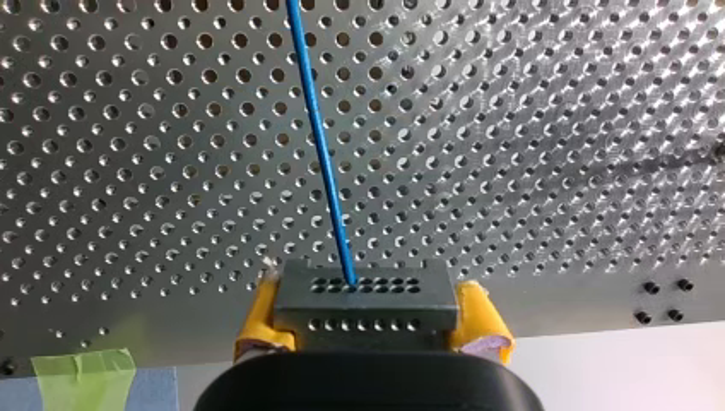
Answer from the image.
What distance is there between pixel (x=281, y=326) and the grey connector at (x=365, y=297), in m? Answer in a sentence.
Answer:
In the real scene, pixel (x=281, y=326) and the grey connector at (x=365, y=297) are separated by 0.020 m, point to point.
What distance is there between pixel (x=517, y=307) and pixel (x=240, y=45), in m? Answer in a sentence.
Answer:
In the real scene, pixel (x=517, y=307) and pixel (x=240, y=45) are separated by 0.285 m, point to point.
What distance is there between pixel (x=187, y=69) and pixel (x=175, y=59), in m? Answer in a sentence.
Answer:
In the real scene, pixel (x=187, y=69) and pixel (x=175, y=59) are separated by 0.008 m, point to point.
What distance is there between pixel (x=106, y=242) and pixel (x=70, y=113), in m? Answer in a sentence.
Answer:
In the real scene, pixel (x=106, y=242) and pixel (x=70, y=113) are separated by 0.087 m, point to point.
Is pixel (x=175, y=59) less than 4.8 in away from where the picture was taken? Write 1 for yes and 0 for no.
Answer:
0
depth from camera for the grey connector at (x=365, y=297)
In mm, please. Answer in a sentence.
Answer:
The estimated depth of the grey connector at (x=365, y=297) from the camera is 119 mm.
